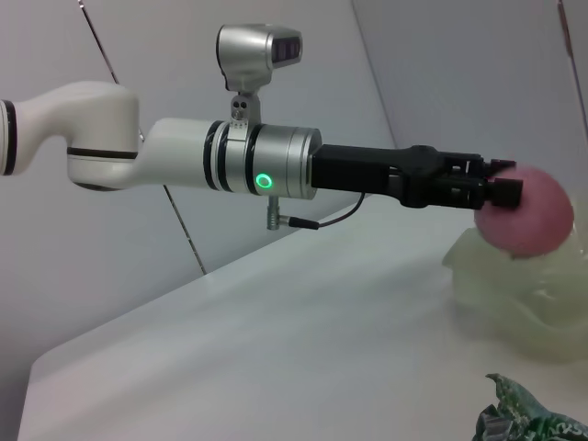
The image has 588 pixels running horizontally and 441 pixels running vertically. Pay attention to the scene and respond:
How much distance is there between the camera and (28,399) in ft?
2.10

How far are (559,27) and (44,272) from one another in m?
0.67

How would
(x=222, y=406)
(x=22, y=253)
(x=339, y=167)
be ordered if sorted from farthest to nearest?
(x=22, y=253)
(x=222, y=406)
(x=339, y=167)

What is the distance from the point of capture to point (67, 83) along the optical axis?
0.72 meters

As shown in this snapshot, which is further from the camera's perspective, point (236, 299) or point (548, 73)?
point (236, 299)

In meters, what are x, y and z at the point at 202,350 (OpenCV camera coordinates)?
(-0.105, 0.138, 0.600)

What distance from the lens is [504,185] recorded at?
14.93 inches

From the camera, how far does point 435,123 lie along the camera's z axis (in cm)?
78.4

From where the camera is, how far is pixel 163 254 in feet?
2.66

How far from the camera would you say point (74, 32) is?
0.71 m

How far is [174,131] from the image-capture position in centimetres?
43.7

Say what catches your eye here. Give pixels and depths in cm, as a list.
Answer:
- peach [534, 220]: 37.4 cm
- plate [524, 299]: 44.1 cm

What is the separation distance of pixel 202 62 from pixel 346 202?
31.6 centimetres

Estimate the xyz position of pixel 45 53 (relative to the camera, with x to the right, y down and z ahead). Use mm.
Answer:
(-319, -210, 703)

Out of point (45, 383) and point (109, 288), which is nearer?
point (45, 383)

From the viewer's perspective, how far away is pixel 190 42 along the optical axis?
766mm

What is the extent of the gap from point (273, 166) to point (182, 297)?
40.5 centimetres

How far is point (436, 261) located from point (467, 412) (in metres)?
0.25
